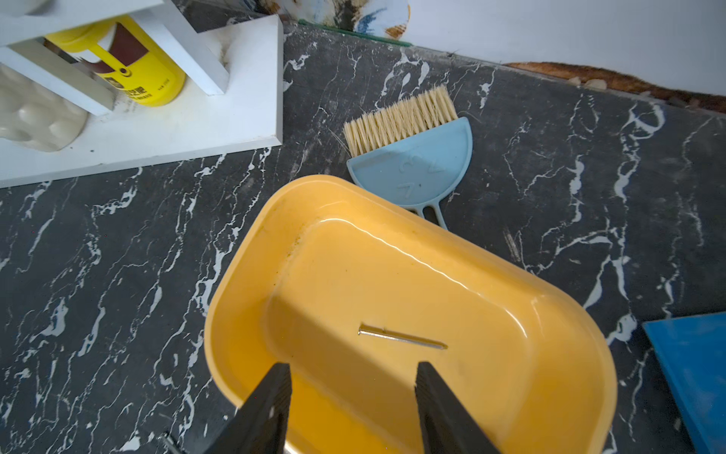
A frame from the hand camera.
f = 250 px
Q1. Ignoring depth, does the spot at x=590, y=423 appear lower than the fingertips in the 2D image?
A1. Yes

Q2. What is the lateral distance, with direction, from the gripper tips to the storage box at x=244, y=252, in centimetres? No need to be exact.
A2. Left by 8 centimetres

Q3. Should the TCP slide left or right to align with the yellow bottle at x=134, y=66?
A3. Left

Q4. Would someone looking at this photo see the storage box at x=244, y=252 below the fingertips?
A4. No

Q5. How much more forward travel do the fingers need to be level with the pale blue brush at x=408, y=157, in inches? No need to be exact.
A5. 8 inches

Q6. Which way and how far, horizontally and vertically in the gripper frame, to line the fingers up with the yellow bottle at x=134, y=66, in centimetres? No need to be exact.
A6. Left by 22 centimetres / up by 11 centimetres

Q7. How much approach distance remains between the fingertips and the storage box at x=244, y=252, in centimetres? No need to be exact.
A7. 10 centimetres

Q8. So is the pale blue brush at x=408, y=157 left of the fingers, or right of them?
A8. Right

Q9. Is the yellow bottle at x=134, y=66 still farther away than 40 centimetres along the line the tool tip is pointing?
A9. No

